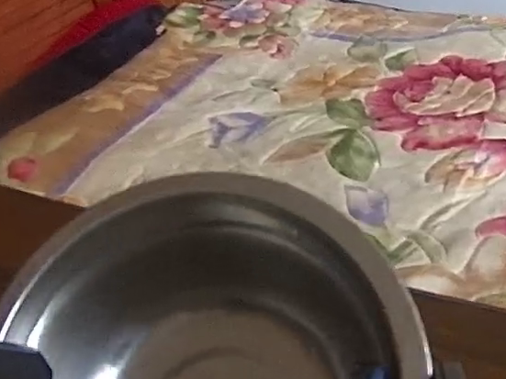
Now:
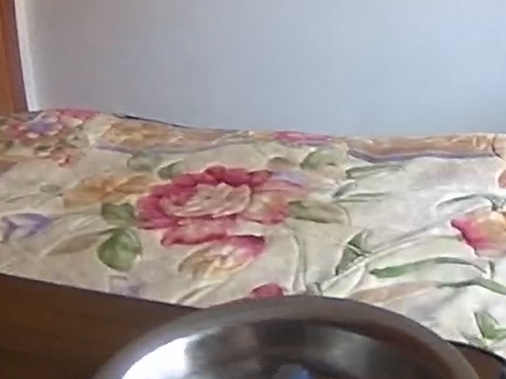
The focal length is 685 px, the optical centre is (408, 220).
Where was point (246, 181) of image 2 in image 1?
[488, 74]
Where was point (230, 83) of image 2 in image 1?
out of view
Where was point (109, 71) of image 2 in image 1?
out of view
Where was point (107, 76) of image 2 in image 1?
out of view
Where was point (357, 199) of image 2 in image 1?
out of view
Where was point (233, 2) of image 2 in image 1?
out of view
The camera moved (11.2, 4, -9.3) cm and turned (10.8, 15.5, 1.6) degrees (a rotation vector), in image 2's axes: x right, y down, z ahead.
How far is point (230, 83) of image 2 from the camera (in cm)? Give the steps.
Match in image 1: out of view, so can't triangulate
Depth by eye ≈ 210.9 cm
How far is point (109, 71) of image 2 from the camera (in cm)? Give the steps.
Match in image 1: out of view, so can't triangulate
Depth by eye ≈ 215.4 cm
